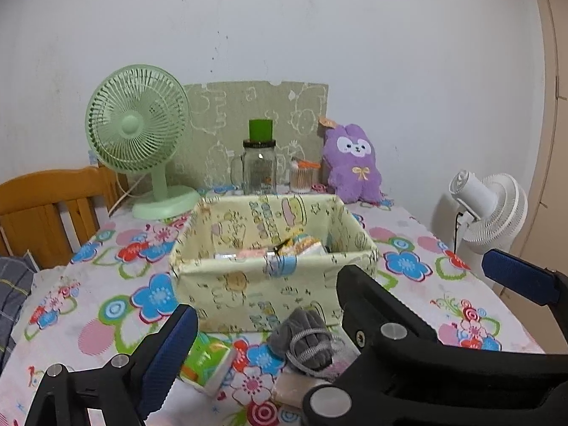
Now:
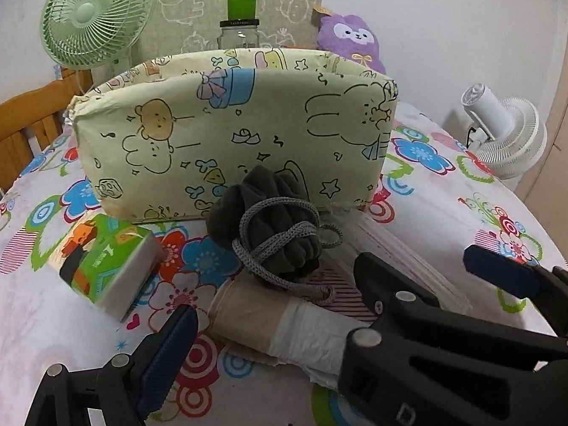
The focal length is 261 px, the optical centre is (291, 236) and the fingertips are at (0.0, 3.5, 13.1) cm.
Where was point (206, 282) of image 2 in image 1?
[265, 372]
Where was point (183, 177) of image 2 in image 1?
[249, 310]
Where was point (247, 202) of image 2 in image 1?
[293, 331]
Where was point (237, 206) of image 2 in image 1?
[288, 333]
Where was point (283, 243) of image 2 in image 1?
[313, 353]
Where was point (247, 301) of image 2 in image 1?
[294, 382]
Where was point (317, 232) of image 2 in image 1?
[332, 344]
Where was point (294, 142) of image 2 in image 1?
[317, 292]
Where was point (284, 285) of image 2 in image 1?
[313, 374]
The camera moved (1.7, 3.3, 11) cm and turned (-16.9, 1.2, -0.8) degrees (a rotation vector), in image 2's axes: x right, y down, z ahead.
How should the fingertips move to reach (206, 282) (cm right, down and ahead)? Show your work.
In image 1: (265, 372)
Lens distortion: large, but it has little effect on this depth
Without the rotation = (265, 372) rotated by (16.9, -1.2, 0.8) degrees = (261, 285)
Disparity in x = 261 − 206 = 55 px
Pixels from centre = 261 − 291 = -30 px
Depth = (focal length × move right − pixels from centre × move ahead) ÷ disparity = (261 × 1.7 − (-30) × 11) ÷ 55 = (443.7 − (-330)) ÷ 55 = 773.7 ÷ 55 = 14.1 cm
Right of the camera ≈ -4.8 cm
Down from the camera ≈ 2.7 cm
From the fingertips = (right, down, depth) − fingertips = (-4.8, 2.7, 14.1) − (0.0, 3.5, 13.1) = (-4.8, -0.8, 1.0) cm
Is that point where the fingertips would close? maybe
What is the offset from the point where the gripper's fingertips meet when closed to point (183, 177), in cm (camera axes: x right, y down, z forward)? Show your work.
In image 1: (249, 310)
Lens distortion: too large to triangulate
Depth by eye ≈ 14.1 cm
Right of the camera ≈ -6.3 cm
Down from the camera ≈ -3.5 cm
From the fingertips = (right, down, depth) − fingertips = (-6.3, -3.5, 14.1) − (0.0, 3.5, 13.1) = (-6.3, -7.0, 1.0) cm
Is that point where the fingertips would close? no
